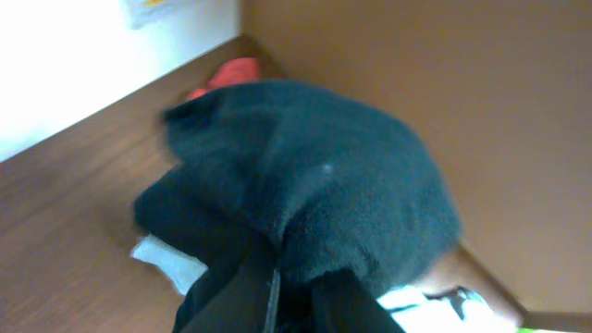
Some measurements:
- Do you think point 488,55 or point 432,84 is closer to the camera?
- point 488,55
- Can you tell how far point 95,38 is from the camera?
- approximately 43.9 cm
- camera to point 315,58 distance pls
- approximately 56.6 cm
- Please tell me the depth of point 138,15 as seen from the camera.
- approximately 46.3 cm
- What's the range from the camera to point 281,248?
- approximately 8.3 cm
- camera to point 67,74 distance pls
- approximately 45.1 cm
